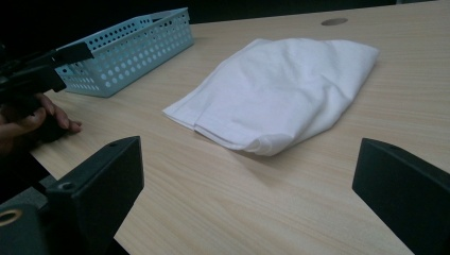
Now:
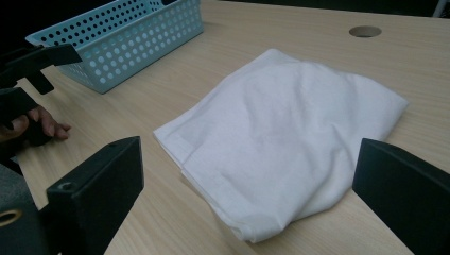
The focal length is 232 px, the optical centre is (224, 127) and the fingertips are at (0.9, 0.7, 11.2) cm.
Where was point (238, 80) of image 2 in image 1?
[233, 60]
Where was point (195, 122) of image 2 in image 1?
[200, 95]
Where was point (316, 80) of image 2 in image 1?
[300, 47]
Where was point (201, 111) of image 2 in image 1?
[204, 86]
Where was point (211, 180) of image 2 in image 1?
[223, 126]
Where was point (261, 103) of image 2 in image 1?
[257, 68]
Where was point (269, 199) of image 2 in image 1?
[277, 124]
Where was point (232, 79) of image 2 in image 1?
[228, 61]
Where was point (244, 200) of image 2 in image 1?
[255, 132]
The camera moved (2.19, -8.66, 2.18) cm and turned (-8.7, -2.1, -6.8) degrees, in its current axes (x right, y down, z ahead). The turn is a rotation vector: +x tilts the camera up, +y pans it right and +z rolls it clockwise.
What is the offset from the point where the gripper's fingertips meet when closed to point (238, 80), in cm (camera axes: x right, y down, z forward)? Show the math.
Match in image 1: (233, 60)
Lens distortion: small
Corrected for the turn = (233, 60) rotated by (8.7, 2.1, 6.8) degrees = (253, 22)
Disparity in y = 22 - 80 = -58 px
Pixels from centre = 22 - 127 = -105 px
Depth = (focal length * move down - pixels from centre * move ahead) / disparity = (232 * (-8.66) - (-105) * 2.18) / (-58) = (-2009.12 - (-228.9)) / (-58) = -1780.22 / (-58) = 30.7 cm
Right of the camera = (x - centre x) * depth / focal length = (238 - 224) * 30.7 / 232 = 1.9 cm
Down from the camera = (y - centre y) * depth / focal length = (80 - 127) * 30.7 / 232 = -6.2 cm
From the fingertips = (right, down, depth) - fingertips = (1.9, -6.2, 30.7) - (0.9, 0.7, 11.2) = (1.0, -6.9, 19.5) cm
Between the fingers? no
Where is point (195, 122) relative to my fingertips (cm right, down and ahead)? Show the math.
Match in image 1: (200, 95)
Lens distortion: small
Corrected for the turn = (200, 95) rotated by (8.7, 2.1, 6.8) degrees = (214, 56)
Disparity in y = 56 - 122 = -66 px
Pixels from centre = 56 - 127 = -71 px
Depth = (focal length * move down - pixels from centre * move ahead) / disparity = (232 * (-8.66) - (-71) * 2.18) / (-66) = (-2009.12 - (-154.78)) / (-66) = -1854.34 / (-66) = 28.1 cm
Right of the camera = (x - centre x) * depth / focal length = (195 - 224) * 28.1 / 232 = -3.5 cm
Down from the camera = (y - centre y) * depth / focal length = (122 - 127) * 28.1 / 232 = -0.6 cm
From the fingertips = (right, down, depth) - fingertips = (-3.5, -0.6, 28.1) - (0.9, 0.7, 11.2) = (-4.4, -1.3, 16.9) cm
Between the fingers? no
